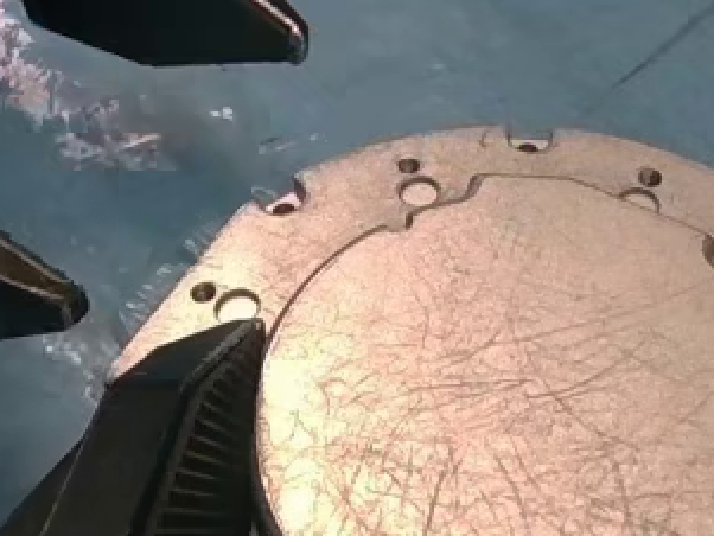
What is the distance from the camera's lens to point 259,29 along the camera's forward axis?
14.2cm

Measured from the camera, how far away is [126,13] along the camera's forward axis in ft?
0.503

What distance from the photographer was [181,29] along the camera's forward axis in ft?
0.491

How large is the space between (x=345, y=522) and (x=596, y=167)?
0.196 ft

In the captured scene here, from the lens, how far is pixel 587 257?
0.104m

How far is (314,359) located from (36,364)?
0.247 feet

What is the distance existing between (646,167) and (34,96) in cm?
12.7

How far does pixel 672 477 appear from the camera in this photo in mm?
87

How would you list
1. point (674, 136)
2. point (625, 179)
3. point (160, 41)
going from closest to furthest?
point (625, 179) → point (160, 41) → point (674, 136)

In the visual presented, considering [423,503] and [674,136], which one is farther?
[674,136]

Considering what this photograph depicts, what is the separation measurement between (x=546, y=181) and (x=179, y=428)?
5.5cm

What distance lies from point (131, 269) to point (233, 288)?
62 mm

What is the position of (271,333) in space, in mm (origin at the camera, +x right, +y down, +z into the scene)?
(-9, 7, 103)

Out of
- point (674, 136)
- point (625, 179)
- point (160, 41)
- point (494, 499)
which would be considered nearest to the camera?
point (494, 499)

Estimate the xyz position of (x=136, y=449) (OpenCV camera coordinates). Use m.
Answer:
(-0.018, 0.015, 0.077)

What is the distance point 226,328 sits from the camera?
0.101 m

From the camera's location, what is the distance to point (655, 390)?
93 millimetres

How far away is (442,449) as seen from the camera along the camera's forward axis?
0.298 ft

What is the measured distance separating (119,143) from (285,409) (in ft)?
0.339

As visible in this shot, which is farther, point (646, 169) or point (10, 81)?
point (10, 81)

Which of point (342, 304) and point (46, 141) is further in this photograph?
point (46, 141)

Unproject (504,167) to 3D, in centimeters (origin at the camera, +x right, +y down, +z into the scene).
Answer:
(1.9, -1.3, 12.2)

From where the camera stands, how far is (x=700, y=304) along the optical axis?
99 mm
